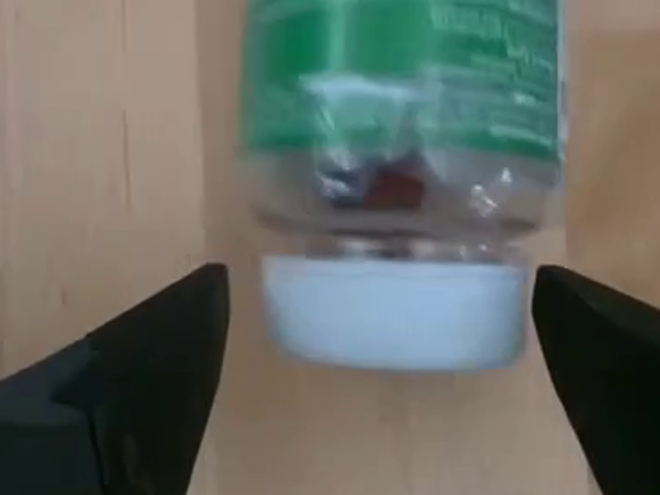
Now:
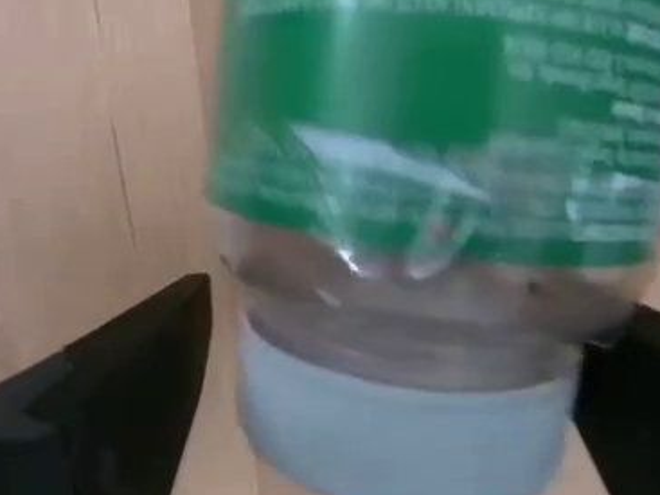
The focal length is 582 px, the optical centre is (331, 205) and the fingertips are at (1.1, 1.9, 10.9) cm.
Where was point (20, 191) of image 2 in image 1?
[37, 172]
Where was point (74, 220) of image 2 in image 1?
[83, 197]
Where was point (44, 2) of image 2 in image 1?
[81, 23]
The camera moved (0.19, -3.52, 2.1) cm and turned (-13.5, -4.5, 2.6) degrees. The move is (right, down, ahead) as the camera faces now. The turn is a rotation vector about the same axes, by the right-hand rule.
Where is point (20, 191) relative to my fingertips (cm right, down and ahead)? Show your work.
Same point in image 1: (37, 172)
Lens distortion: small
Without the rotation = (37, 172) rotated by (13.5, 4.5, -2.6) degrees = (78, 46)
Disparity in y = 46 - 191 = -145 px
Pixels from centre = 46 - 205 = -159 px
Depth = (focal length * move down - pixels from centre * move ahead) / disparity = (582 * (-3.52) - (-159) * 2.1) / (-145) = (-2048.64 - (-333.9)) / (-145) = -1714.74 / (-145) = 11.8 cm
Right of the camera = (x - centre x) * depth / focal length = (20 - 331) * 11.8 / 582 = -6.3 cm
Down from the camera = (y - centre y) * depth / focal length = (191 - 205) * 11.8 / 582 = -0.3 cm
From the fingertips = (right, down, depth) - fingertips = (-6.3, -0.3, 11.8) - (1.1, 1.9, 10.9) = (-7.4, -2.2, 0.9) cm
Between the fingers? no
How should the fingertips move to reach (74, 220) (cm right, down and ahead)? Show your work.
Same point in image 1: (83, 197)
Lens distortion: small
Without the rotation = (83, 197) rotated by (13.5, 4.5, -2.6) degrees = (126, 70)
Disparity in y = 70 - 220 = -150 px
Pixels from centre = 70 - 205 = -135 px
Depth = (focal length * move down - pixels from centre * move ahead) / disparity = (582 * (-3.52) - (-135) * 2.1) / (-150) = (-2048.64 - (-283.5)) / (-150) = -1765.14 / (-150) = 11.8 cm
Right of the camera = (x - centre x) * depth / focal length = (74 - 331) * 11.8 / 582 = -5.2 cm
Down from the camera = (y - centre y) * depth / focal length = (220 - 205) * 11.8 / 582 = 0.3 cm
From the fingertips = (right, down, depth) - fingertips = (-5.2, 0.3, 11.8) - (1.1, 1.9, 10.9) = (-6.3, -1.6, 0.9) cm
Between the fingers? no
